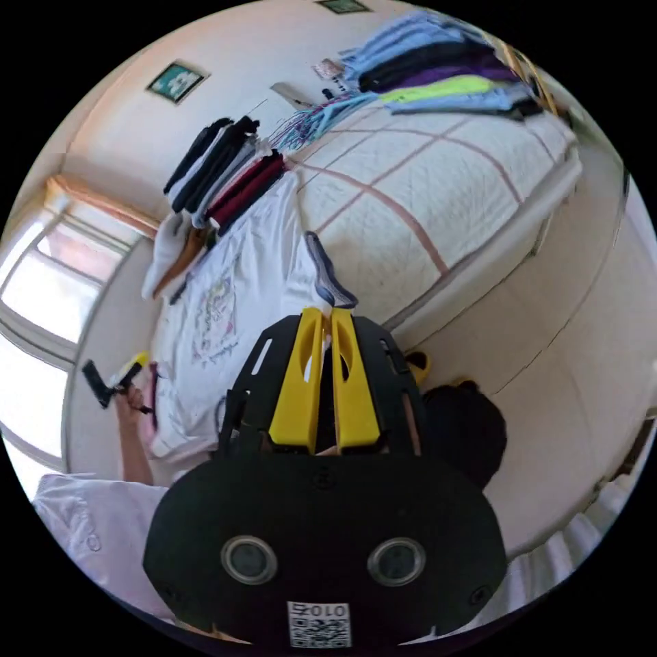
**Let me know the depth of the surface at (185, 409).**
15 in

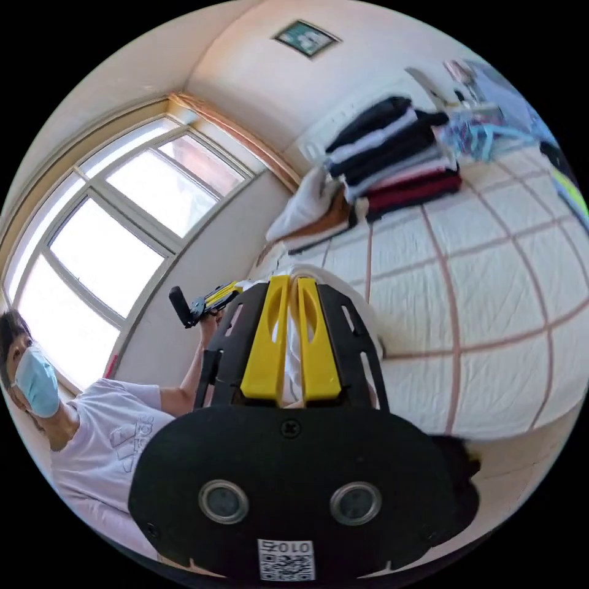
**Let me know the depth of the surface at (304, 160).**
64 in

